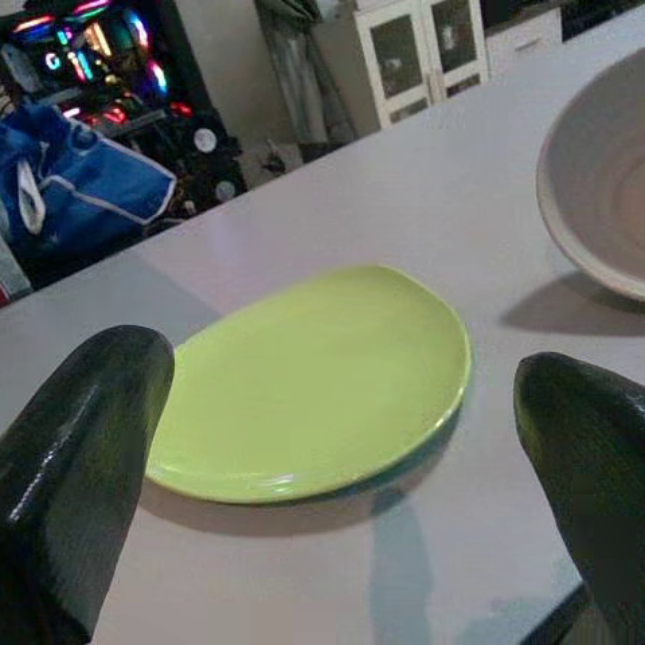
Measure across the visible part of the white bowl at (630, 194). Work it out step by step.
Actual size ≈ 14.0 cm
Opposite edges: (630, 57), (630, 296)
Apparent size = 296 - 57 = 239 px
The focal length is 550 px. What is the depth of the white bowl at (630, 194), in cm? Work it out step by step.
Depth = focal length · actual size / apparent size = 550 · 14.0 / 239 = 32.2 cm
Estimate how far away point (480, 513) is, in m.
0.22
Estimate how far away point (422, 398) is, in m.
0.28
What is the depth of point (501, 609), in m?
0.19
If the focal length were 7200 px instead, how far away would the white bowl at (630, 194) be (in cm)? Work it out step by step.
Depth = focal length · actual size / apparent size = 7200 · 14.0 / 239 = 421.8 cm
